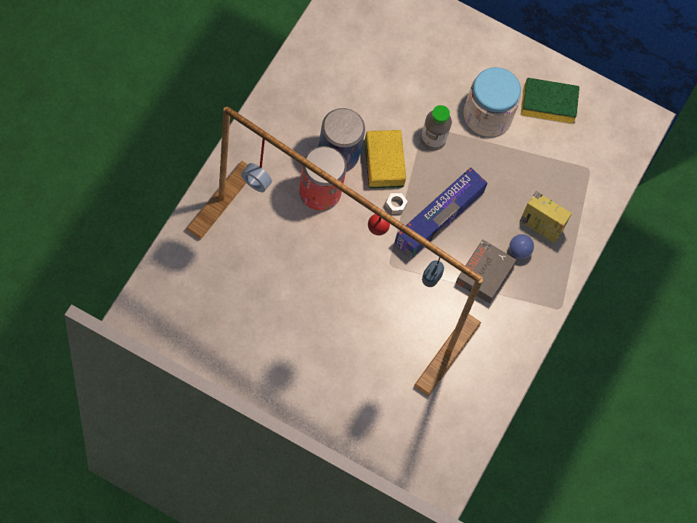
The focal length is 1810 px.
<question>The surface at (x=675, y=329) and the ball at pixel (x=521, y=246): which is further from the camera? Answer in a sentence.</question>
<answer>The surface at (x=675, y=329) is further away.</answer>
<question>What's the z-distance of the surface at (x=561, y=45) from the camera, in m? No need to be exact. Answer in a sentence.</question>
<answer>Its depth is about 3.7 m.</answer>
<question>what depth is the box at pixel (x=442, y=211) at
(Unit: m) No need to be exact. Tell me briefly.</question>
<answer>3.1 m.</answer>
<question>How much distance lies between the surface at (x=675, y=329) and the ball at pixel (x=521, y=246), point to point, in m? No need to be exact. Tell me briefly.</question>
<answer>About 0.9 m.</answer>
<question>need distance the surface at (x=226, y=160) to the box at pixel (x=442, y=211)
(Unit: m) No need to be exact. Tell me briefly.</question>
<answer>Roughly 0.4 m in a straight line.</answer>
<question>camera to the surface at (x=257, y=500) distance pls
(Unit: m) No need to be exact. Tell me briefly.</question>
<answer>Roughly 3.2 m from the viewpoint.</answer>
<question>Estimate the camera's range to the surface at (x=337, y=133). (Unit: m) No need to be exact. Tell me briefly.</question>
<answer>3.1 m from the camera.</answer>
